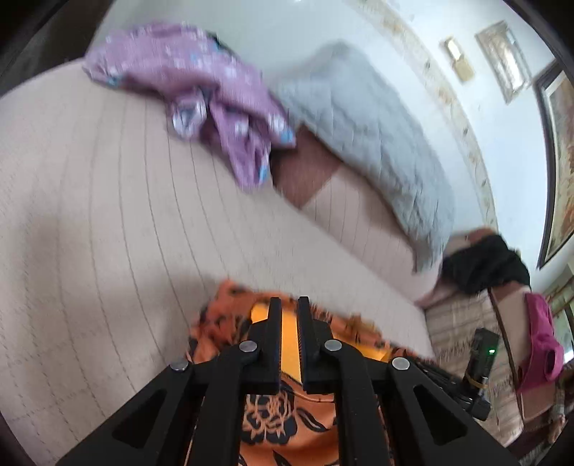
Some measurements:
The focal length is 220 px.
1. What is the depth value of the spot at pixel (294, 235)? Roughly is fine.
The camera is 377 millimetres from the spot at pixel (294, 235).
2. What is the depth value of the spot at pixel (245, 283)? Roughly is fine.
The camera is 242 millimetres from the spot at pixel (245, 283).
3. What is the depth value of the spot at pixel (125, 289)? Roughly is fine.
The camera is 140 millimetres from the spot at pixel (125, 289).
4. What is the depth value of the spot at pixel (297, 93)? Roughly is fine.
The camera is 287 millimetres from the spot at pixel (297, 93).
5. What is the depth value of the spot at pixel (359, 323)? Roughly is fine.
The camera is 301 millimetres from the spot at pixel (359, 323).
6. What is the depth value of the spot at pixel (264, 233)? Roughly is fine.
The camera is 316 millimetres from the spot at pixel (264, 233).
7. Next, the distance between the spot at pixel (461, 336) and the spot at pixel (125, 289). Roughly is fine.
Around 1003 millimetres, point to point.
